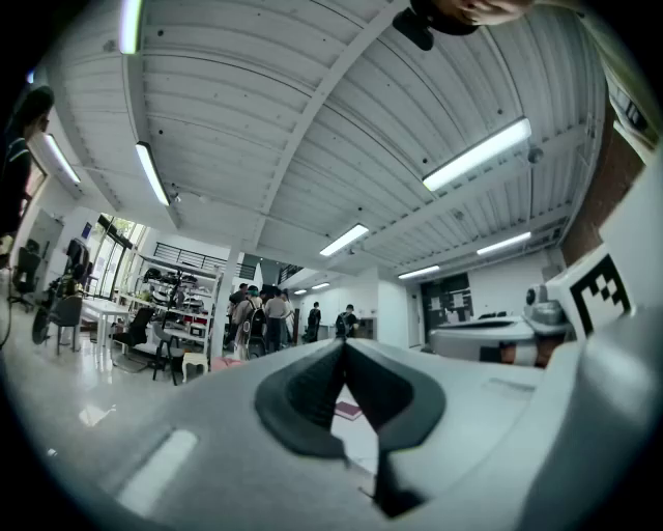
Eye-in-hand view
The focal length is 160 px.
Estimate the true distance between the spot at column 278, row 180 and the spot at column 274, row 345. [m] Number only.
3.279

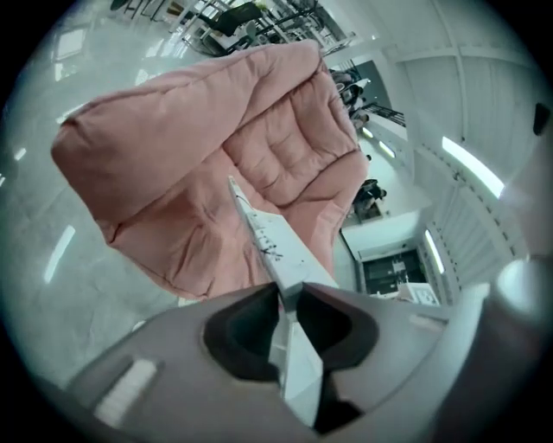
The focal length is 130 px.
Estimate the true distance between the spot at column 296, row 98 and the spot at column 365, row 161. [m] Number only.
0.409

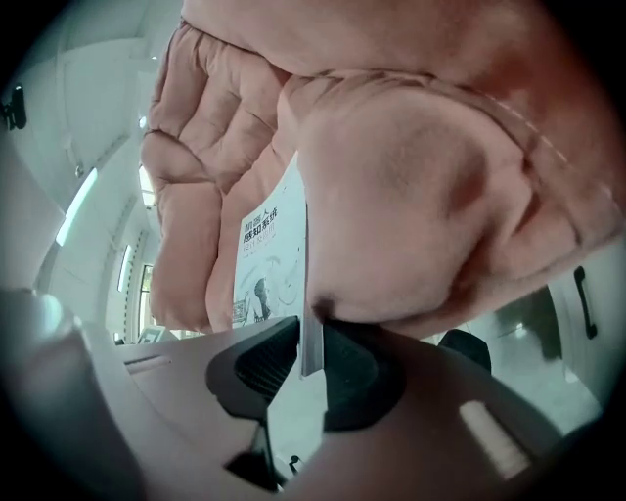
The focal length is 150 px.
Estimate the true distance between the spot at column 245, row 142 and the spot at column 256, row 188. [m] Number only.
0.128

